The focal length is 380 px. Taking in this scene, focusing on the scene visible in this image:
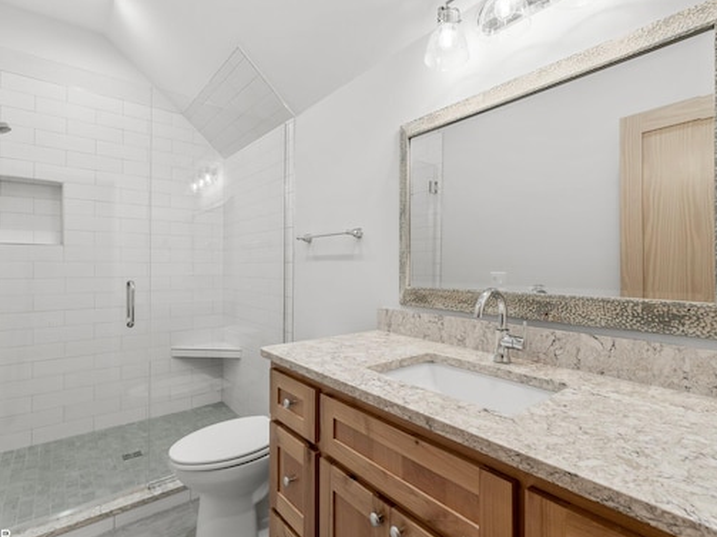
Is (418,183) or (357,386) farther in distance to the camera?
(418,183)

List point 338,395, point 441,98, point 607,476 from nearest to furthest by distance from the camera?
1. point 607,476
2. point 338,395
3. point 441,98

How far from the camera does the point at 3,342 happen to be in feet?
7.36

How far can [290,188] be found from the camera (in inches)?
93.5

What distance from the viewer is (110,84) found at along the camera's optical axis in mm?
2580

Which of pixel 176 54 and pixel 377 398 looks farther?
pixel 176 54

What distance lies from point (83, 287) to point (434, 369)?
232cm

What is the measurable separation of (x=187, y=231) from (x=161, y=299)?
512 millimetres

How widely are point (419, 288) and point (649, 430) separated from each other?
0.94 meters

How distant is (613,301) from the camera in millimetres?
1015

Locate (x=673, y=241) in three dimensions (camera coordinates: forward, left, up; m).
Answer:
(0.92, -0.78, 0.07)

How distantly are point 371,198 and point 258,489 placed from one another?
1.39m

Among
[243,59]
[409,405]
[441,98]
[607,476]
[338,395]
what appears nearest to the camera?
[607,476]

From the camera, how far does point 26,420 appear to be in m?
2.30

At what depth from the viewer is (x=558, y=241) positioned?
1154 millimetres

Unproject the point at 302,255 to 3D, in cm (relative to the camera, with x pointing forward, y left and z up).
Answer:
(226, 33, 8)

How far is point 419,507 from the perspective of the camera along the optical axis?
0.79 meters

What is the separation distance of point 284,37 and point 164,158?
4.31ft

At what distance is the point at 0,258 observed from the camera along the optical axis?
217 cm

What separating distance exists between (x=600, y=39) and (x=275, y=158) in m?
1.92

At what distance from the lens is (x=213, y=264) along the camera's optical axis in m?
2.88

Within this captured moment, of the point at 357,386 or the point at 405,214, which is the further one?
the point at 405,214

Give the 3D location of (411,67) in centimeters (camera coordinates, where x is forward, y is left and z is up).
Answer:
(157, -22, 84)
